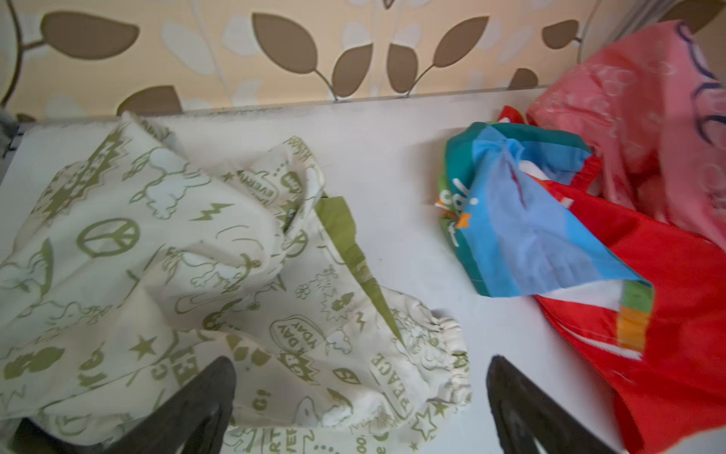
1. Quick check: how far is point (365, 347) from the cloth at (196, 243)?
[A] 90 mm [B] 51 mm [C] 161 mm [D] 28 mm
[C]
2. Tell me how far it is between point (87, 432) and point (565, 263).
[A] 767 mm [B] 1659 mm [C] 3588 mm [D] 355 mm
[D]
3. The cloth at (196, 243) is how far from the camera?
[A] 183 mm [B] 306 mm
[A]
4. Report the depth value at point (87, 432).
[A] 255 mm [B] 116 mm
[B]
